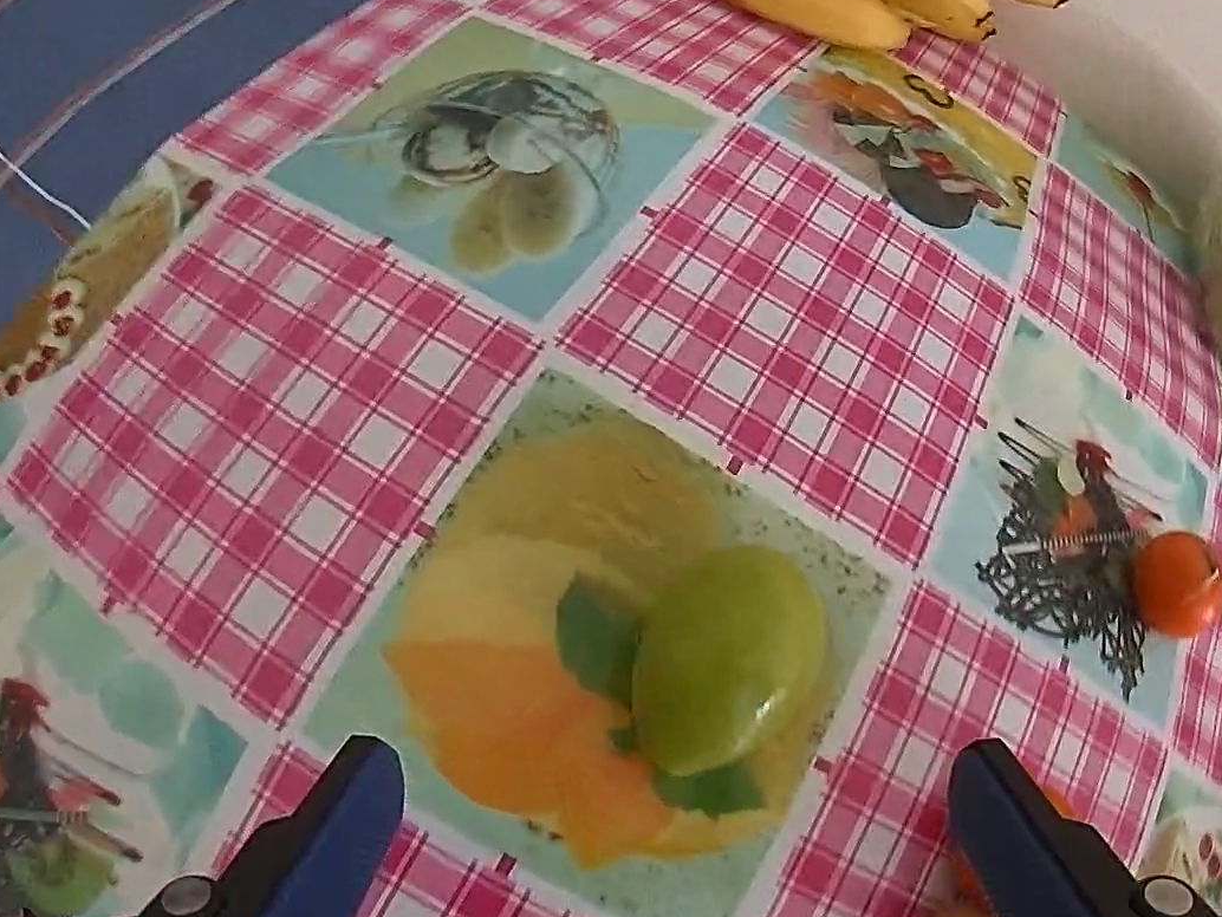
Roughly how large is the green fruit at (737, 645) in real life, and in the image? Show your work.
Real size: about 5.1 cm
Opposite edges: (639, 744), (805, 578)
Size in the image = sqrt((805 - 639)^2 + (744 - 578)^2) = 235 px
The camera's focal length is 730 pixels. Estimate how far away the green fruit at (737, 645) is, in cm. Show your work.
Depth = focal length * real size / size in the image = 730 * 5.1 / 235 = 15.8 cm
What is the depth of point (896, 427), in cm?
21.2
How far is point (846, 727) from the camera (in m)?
0.182
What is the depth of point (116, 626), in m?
0.144
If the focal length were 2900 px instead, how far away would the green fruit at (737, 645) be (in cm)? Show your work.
Depth = focal length * real size / size in the image = 2900 * 5.1 / 235 = 62.9 cm
